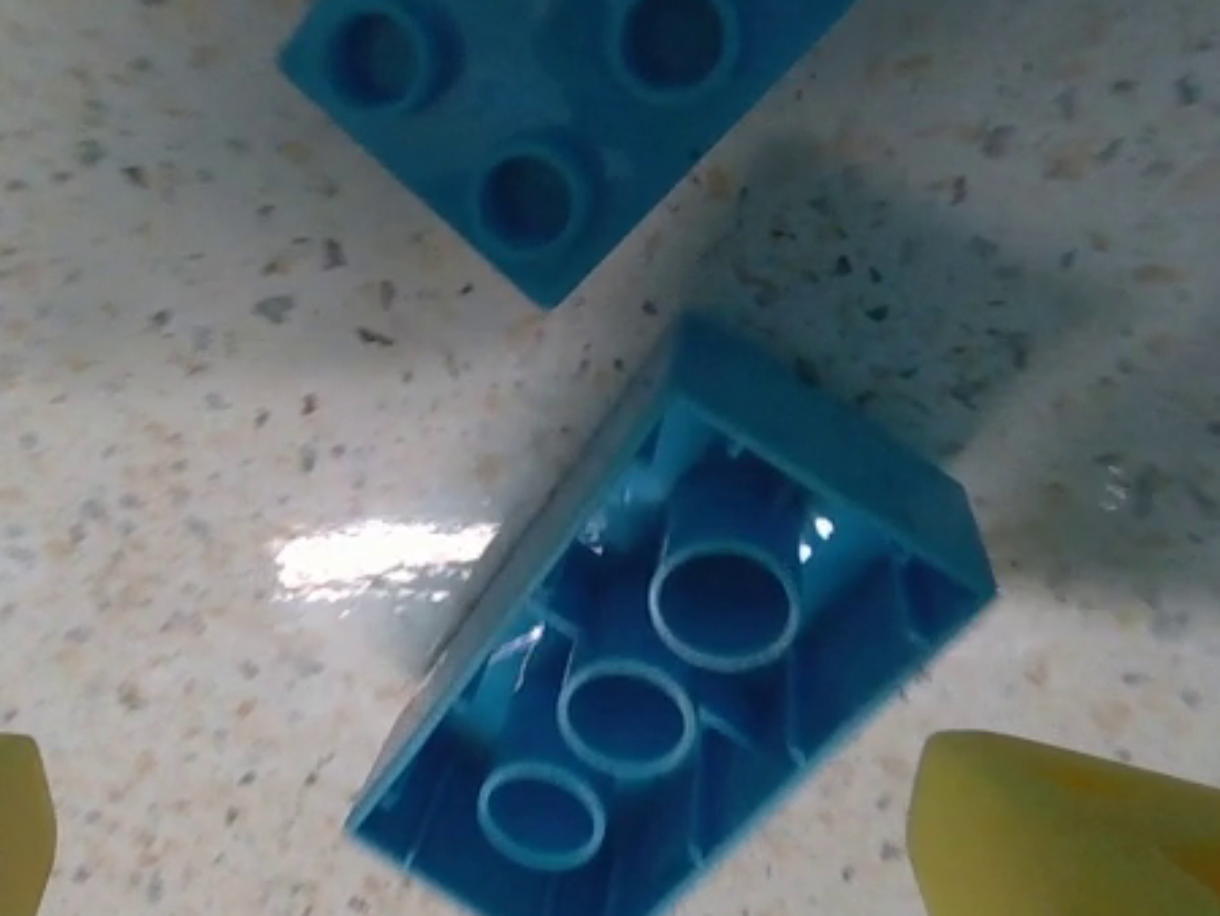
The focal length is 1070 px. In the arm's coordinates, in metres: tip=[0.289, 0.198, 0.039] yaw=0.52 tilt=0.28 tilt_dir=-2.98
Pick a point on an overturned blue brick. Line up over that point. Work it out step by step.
Overturned blue brick: pixel (676, 681)
Spot straight below the gripper: (530, 647)
Offset right in the picture ≈ 0.016 m
Offset up in the picture ≈ 0.006 m (measured parallel to the ground, though from here the point appears below the landing spot)
Picture right, in the arm's axes = (cos(yaw), sin(yaw)) = (cos(0.52), sin(0.52)) = (0.868, 0.497)
Picture up, in the arm's axes = (-sin(yaw), cos(yaw)) = (-0.497, 0.868)
Move = offset right * picture right + offset up * picture up = 0.016 * (0.868, 0.497) + 0.006 * (-0.497, 0.868) = (0.011, 0.013) m
New position = tip + move = (0.289, 0.198) + (0.011, 0.013) = (0.300, 0.211) m
Length of the move = sqrt(0.011^2 + 0.013^2) = 0.017 m
Lined up before moving (within 0.02 m)? 0.017 < 0.02, so yes
